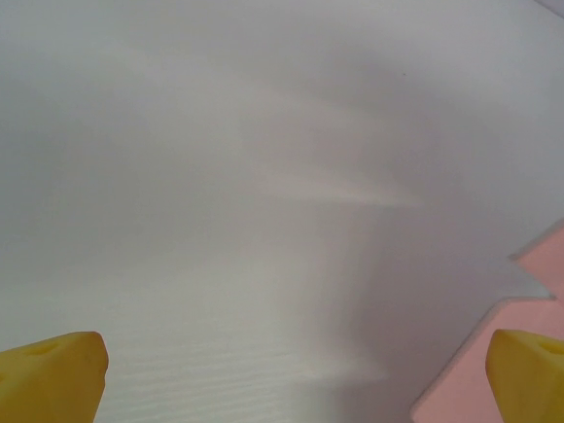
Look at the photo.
<question>Depth estimate for the spot at pixel (73, 155), please.
1. 10.0 cm
2. 19.0 cm</question>
<answer>2. 19.0 cm</answer>
<question>Looking at this photo, what's the depth of the spot at pixel (116, 195)?
1. 9.3 cm
2. 85.1 cm
3. 40.7 cm
4. 19.5 cm</question>
<answer>4. 19.5 cm</answer>
<question>Find the distance between the spot at pixel (377, 159) and the spot at pixel (315, 25).
1. 11.9 cm
2. 20.2 cm</question>
<answer>1. 11.9 cm</answer>
<question>Depth reading at the spot at pixel (213, 346)?
1. 41.6 cm
2. 4.6 cm
3. 9.5 cm
4. 19.9 cm</question>
<answer>4. 19.9 cm</answer>
<question>From the camera, how far is the spot at pixel (315, 25)?
1. 30.4 cm
2. 43.0 cm</question>
<answer>1. 30.4 cm</answer>
